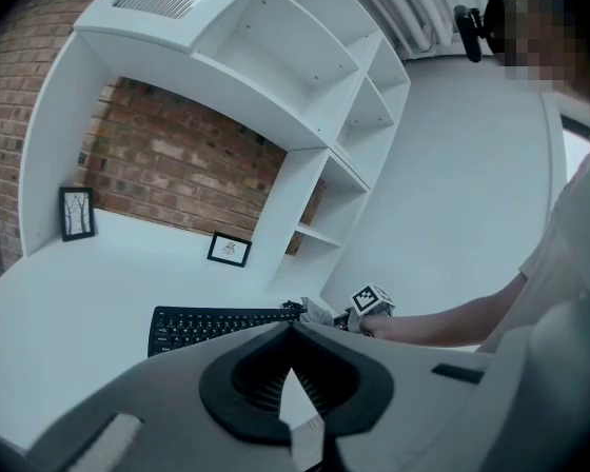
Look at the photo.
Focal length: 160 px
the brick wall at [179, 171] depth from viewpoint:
482 mm.
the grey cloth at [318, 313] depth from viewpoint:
455 mm.
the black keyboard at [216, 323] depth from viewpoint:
284 mm.
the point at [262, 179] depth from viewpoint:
672 mm.
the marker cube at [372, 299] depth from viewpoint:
335 mm.
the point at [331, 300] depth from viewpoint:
906 mm.
